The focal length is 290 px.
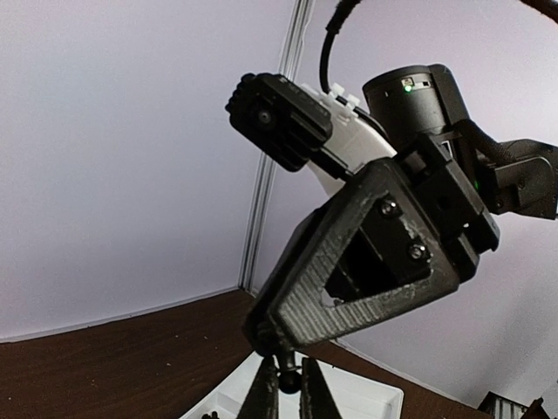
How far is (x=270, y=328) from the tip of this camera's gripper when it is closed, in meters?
0.026

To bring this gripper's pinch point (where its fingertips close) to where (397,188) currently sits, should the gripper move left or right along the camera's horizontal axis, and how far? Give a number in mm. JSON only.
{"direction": "right", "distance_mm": 43}

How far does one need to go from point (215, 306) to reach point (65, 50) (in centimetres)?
62.1

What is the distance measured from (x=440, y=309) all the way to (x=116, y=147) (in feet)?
2.323

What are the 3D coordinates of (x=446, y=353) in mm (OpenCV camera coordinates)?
(340, 285, 517)

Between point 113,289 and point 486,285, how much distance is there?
750mm

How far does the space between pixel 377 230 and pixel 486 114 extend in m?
0.541

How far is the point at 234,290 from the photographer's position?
80.3 centimetres

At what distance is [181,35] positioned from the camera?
494mm

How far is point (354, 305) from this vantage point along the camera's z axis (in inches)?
3.42

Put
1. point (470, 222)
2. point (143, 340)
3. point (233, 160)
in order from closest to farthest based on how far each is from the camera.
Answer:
point (470, 222) < point (143, 340) < point (233, 160)

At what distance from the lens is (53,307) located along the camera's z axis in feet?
1.372

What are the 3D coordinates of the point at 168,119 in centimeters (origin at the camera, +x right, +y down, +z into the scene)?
(-23.8, -20.0, 53.9)

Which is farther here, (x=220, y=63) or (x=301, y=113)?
(x=220, y=63)

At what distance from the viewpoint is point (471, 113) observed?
0.480 m

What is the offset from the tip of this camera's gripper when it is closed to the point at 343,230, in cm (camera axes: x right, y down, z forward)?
(1.8, -4.9, 0.4)

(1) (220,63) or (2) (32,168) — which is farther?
(1) (220,63)

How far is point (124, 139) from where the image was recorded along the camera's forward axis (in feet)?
1.562

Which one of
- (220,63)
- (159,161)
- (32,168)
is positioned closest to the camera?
(32,168)

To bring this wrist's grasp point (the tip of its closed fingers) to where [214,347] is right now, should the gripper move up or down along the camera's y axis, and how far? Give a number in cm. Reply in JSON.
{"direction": "down", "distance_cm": 19.6}

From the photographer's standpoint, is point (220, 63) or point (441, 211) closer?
point (441, 211)

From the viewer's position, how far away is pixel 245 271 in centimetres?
83.2

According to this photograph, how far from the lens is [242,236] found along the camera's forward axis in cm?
80.2

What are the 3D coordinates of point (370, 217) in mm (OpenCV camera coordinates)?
(33, 0, 113)

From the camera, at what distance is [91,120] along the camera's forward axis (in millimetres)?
416

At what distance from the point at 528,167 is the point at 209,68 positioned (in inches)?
24.15

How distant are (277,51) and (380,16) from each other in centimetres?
29.2
